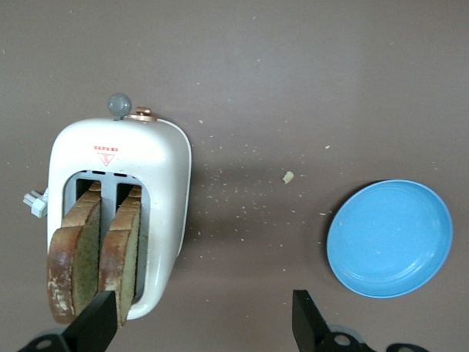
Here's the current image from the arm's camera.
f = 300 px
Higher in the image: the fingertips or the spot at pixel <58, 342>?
the fingertips
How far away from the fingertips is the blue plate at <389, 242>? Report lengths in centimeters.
42.8
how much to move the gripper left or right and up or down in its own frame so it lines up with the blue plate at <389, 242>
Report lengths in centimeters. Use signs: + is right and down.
[27.9, 6.2]
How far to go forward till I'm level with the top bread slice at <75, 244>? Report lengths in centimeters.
8.4
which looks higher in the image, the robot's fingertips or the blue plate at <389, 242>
the blue plate at <389, 242>
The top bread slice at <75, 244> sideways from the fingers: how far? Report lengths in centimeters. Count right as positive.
-11.4
